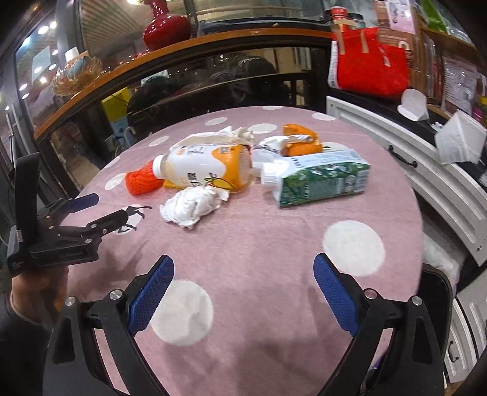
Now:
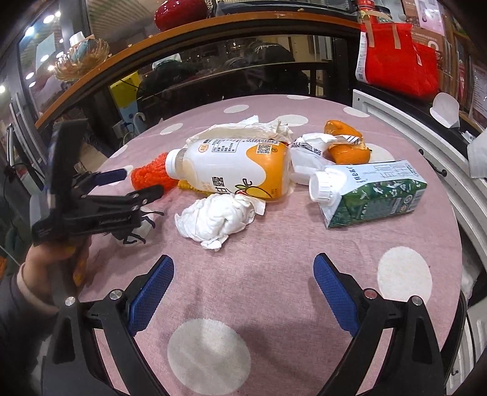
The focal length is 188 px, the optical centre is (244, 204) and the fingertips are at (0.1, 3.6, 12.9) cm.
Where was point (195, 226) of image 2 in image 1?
[174, 210]
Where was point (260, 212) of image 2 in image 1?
[224, 198]
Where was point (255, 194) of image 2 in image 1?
[221, 186]
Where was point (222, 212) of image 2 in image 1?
[193, 197]
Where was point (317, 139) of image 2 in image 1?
[274, 140]
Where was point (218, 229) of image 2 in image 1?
[191, 211]
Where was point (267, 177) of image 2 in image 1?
[227, 170]
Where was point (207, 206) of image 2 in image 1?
[183, 195]
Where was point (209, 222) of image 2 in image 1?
[184, 206]
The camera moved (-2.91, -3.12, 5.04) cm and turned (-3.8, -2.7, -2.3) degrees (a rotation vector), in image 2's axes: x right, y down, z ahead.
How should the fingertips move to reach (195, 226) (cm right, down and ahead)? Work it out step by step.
In image 1: (174, 210)
Lens distortion: small
Without the rotation = (174, 210) rotated by (3.8, 2.7, 2.3) degrees = (184, 195)
Shift in y = 195 - 226 = -31 px
Pixels from centre = 195 - 204 = -9 px
Depth = (focal length * move down - pixels from centre * move ahead) / shift = (188 * (-3.12) - (-9) * 5.04) / (-31) = (-586.56 - (-45.36)) / (-31) = -541.2 / (-31) = 17.5 cm
Right of the camera = (x - centre x) * depth / focal length = (195 - 244) * 17.5 / 188 = -4.6 cm
Down from the camera = (y - centre y) * depth / focal length = (226 - 204) * 17.5 / 188 = 2.0 cm
Offset = (right, down, depth) - fingertips = (-4.6, 2.0, 17.5) - (0.1, 3.6, 12.9) = (-4.7, -1.6, 4.6) cm
Between the fingers? no
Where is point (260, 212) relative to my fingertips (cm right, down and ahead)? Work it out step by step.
In image 1: (224, 198)
Lens distortion: small
Without the rotation = (224, 198) rotated by (3.8, 2.7, 2.3) degrees = (233, 185)
Shift in x = 233 - 260 = -27 px
Pixels from centre = 233 - 244 = -11 px
Depth = (focal length * move right - pixels from centre * move ahead) / shift = (188 * (-2.91) - (-11) * 5.04) / (-27) = (-547.08 - (-55.44)) / (-27) = -491.64 / (-27) = 18.2 cm
Right of the camera = (x - centre x) * depth / focal length = (260 - 244) * 18.2 / 188 = 1.5 cm
Down from the camera = (y - centre y) * depth / focal length = (212 - 204) * 18.2 / 188 = 0.8 cm
Offset = (right, down, depth) - fingertips = (1.5, 0.8, 18.2) - (0.1, 3.6, 12.9) = (1.4, -2.8, 5.3) cm
Between the fingers? no
